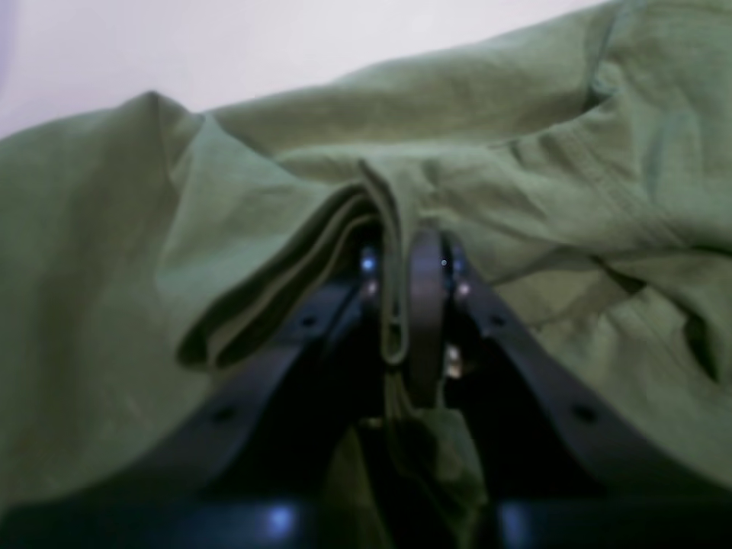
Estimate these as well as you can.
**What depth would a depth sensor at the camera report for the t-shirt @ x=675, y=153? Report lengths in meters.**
About 0.112 m

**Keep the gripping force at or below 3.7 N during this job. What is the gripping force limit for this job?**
3.7 N

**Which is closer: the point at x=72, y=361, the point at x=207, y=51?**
The point at x=72, y=361

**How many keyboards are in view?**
There are no keyboards in view.

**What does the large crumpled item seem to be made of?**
It seems to be made of soft fabric.

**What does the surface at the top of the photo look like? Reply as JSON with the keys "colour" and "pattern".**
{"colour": "pale, whitish", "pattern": "plain"}

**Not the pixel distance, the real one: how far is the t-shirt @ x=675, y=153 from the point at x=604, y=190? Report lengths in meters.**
About 0.024 m

